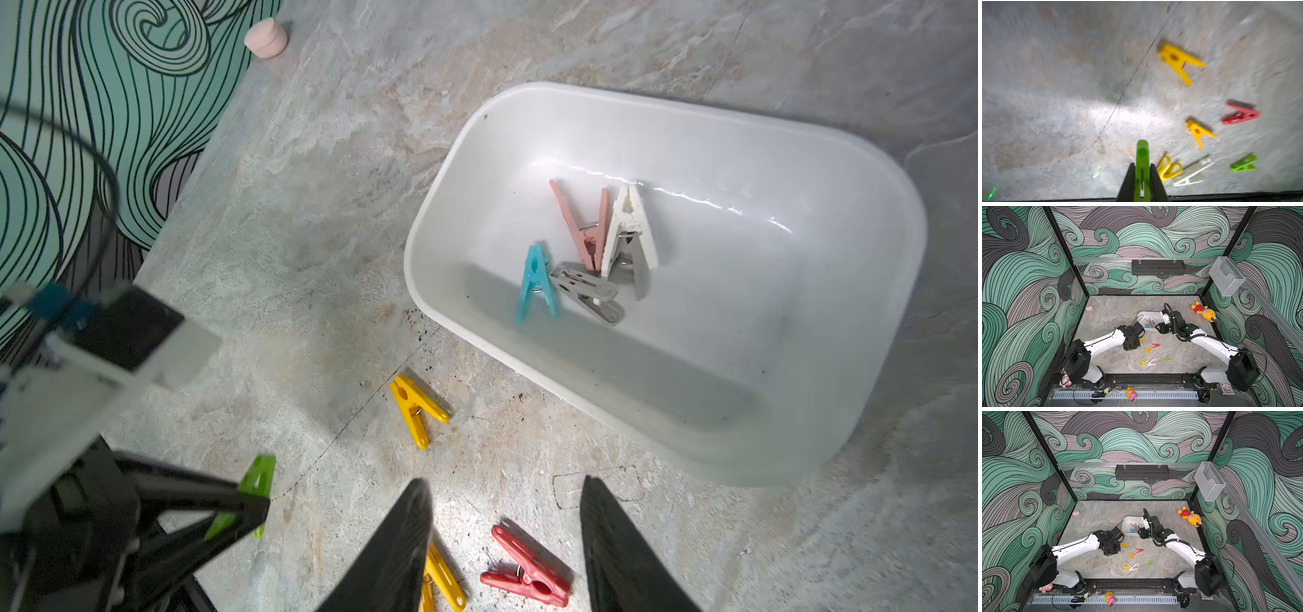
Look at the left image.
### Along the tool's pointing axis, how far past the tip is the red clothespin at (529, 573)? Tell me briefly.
56 millimeters ahead.

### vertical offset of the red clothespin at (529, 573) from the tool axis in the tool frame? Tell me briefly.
About 143 millimeters down.

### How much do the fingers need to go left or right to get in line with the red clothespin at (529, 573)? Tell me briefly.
Approximately 19 millimeters right.

